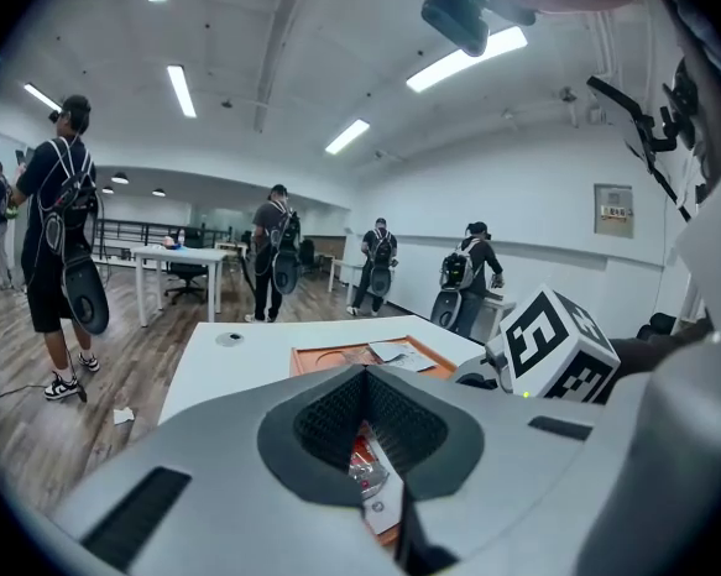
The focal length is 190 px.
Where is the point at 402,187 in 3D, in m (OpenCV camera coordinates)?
(0.830, -1.983, 3.323)

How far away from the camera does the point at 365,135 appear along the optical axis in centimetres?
287.0

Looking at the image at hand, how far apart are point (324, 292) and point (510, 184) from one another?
373.5 cm

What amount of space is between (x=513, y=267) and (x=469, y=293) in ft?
3.08

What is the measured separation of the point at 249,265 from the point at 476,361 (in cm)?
606.2

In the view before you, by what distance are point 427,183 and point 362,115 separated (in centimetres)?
161.3

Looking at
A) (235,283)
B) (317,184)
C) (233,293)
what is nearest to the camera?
(233,293)

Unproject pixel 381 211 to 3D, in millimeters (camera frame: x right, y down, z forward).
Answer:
(459, -1661, 3857)

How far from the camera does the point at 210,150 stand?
2.62 metres

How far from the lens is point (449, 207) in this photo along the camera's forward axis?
8.403 feet

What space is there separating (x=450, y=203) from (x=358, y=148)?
233.8cm

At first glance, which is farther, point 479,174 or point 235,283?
point 235,283

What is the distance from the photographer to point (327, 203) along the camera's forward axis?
14.217 feet

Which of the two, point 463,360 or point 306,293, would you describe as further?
point 306,293

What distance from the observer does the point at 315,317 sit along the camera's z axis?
2.58 meters

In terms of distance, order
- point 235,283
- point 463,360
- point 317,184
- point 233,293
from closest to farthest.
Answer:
1. point 463,360
2. point 233,293
3. point 235,283
4. point 317,184

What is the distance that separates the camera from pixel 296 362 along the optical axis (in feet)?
0.79

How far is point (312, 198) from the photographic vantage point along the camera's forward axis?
407.7 cm

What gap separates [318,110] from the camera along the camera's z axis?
2.37 m

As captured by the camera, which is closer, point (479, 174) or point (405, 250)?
point (479, 174)

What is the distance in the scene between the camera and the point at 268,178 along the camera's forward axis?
345.4 cm

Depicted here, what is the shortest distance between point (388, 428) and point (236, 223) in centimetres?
635.5

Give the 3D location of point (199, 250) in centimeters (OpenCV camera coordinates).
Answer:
(-184.8, -40.1, 173.5)
